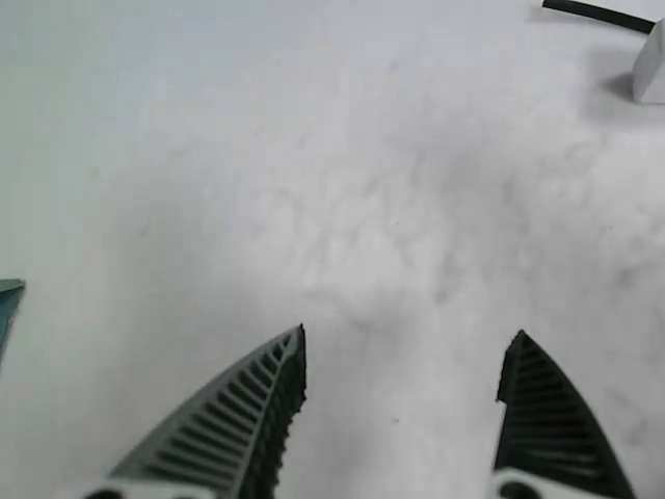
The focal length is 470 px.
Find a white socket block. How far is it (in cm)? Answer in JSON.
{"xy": [649, 64], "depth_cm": 16.5}
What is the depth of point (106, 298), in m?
0.171
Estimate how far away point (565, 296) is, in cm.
15.3
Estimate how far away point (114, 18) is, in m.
0.218
